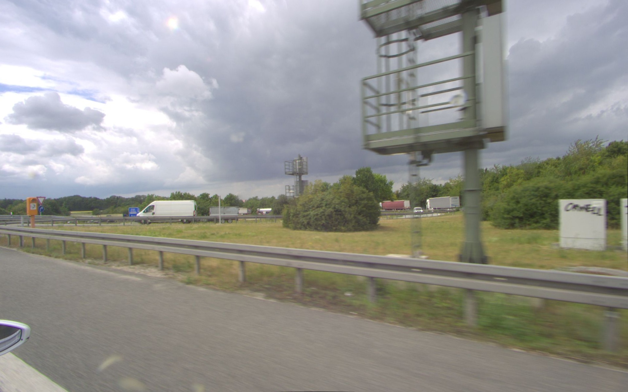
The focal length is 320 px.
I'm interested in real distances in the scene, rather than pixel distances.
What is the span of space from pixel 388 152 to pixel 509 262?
5.37m

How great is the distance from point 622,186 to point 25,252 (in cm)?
3025

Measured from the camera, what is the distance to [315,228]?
847 inches

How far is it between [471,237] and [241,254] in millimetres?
4124

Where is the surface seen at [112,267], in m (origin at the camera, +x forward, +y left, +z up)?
(7.68, 4.82, -1.50)

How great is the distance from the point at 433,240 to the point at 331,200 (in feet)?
26.0

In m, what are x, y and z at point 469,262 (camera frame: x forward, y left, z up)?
(5.47, -2.64, -0.98)

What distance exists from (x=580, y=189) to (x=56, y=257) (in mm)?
27844

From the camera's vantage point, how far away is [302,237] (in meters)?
15.9

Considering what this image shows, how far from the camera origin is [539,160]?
256 feet

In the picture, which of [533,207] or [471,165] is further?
[533,207]

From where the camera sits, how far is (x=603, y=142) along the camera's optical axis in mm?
58136

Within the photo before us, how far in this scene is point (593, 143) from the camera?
193 feet

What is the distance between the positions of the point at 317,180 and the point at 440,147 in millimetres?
18061

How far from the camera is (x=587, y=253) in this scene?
34.1 ft

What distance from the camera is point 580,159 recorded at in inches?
2361

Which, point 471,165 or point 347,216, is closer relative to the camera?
point 471,165

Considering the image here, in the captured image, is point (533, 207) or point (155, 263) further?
point (533, 207)

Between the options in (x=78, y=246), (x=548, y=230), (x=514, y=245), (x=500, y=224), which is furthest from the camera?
(x=500, y=224)

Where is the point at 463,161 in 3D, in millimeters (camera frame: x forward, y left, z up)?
(5576, -2595, 675)

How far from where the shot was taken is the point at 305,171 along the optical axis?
32460mm

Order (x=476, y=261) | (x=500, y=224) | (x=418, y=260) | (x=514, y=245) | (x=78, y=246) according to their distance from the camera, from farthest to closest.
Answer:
(x=500, y=224)
(x=514, y=245)
(x=78, y=246)
(x=418, y=260)
(x=476, y=261)

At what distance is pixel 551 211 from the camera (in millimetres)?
20480
